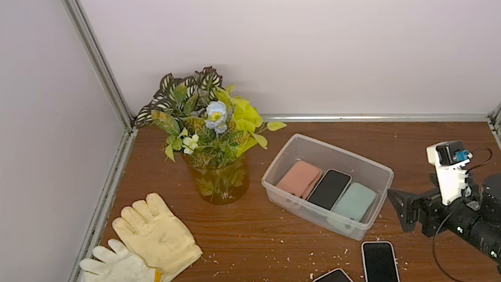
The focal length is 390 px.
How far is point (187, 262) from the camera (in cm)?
93.6
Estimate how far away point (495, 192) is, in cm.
48.7
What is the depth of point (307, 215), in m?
1.01
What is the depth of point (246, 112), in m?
0.93
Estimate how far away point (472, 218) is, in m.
0.55
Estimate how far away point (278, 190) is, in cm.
95.4
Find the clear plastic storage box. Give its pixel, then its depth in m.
(335, 189), 1.048 m
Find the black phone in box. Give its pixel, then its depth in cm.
(327, 193), 104.6 cm
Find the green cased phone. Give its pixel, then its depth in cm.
(356, 196), 103.6 cm
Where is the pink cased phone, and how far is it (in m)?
(300, 180), 1.066 m
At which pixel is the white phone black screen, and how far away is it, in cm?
(380, 263), 92.0 cm
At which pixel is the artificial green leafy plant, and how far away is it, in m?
(208, 124), 0.870 m
